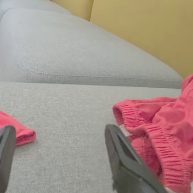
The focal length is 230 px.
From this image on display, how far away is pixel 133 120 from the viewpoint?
0.818 feet

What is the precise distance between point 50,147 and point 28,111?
7.8 centimetres

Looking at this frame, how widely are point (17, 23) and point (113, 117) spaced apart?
2.767ft

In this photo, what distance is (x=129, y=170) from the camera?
80mm

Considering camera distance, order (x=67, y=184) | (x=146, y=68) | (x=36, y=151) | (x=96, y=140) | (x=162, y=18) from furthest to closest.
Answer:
(x=162, y=18) → (x=146, y=68) → (x=96, y=140) → (x=36, y=151) → (x=67, y=184)

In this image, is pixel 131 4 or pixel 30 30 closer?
pixel 30 30

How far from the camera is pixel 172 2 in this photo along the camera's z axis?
0.939 m

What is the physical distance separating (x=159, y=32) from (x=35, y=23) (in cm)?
51.8

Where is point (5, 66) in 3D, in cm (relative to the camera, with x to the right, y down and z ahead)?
(-30.5, -10.1, 72.6)

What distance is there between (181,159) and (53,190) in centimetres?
10.7

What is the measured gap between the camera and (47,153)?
226 millimetres

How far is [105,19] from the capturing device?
56.40 inches

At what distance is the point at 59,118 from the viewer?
0.293 m

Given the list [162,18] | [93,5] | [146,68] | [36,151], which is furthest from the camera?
[93,5]

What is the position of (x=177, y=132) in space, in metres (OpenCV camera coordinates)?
(0.077, 0.035, 0.228)

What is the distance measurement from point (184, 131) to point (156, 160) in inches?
2.16

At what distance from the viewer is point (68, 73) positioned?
1.956ft

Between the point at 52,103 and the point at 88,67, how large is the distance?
31.9 centimetres

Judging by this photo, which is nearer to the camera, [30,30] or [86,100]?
[86,100]

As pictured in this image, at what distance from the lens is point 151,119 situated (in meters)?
0.271

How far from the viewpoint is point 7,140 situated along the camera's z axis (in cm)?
8.7

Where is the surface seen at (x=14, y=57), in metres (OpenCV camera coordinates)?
(-0.250, -0.121, 0.666)

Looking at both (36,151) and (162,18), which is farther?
(162,18)
